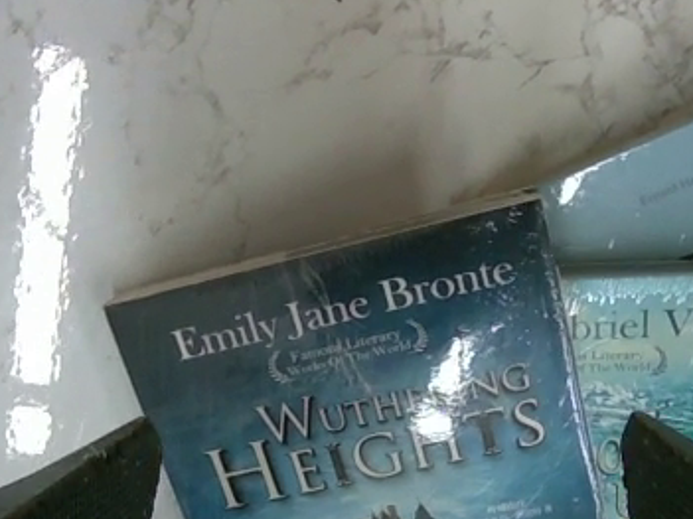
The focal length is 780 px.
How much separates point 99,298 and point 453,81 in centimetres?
15.0

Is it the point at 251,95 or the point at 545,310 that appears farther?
the point at 251,95

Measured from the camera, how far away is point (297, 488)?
0.271 meters

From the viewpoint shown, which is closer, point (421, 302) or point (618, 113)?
point (421, 302)

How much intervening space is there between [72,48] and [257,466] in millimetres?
153

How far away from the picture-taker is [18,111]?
26.3 cm

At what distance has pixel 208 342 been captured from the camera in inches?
10.33

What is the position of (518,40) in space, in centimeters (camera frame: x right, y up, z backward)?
(6.4, 8.1, -29.0)

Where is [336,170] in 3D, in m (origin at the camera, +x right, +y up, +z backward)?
(-0.003, 0.032, -0.288)

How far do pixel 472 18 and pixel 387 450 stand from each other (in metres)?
0.158

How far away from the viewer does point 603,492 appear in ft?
0.917

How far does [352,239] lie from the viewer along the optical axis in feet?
0.836

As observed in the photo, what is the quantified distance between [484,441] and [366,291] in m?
0.066

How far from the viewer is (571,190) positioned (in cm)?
28.4

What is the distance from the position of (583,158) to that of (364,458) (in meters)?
0.146

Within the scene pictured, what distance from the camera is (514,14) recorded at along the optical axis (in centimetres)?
28.8

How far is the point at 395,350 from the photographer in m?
0.256

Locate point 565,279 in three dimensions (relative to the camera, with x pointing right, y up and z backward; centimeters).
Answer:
(7.7, -0.7, -26.9)

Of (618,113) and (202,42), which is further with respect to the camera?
(618,113)

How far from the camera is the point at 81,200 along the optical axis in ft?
0.894

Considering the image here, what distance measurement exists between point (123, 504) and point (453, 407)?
152 millimetres
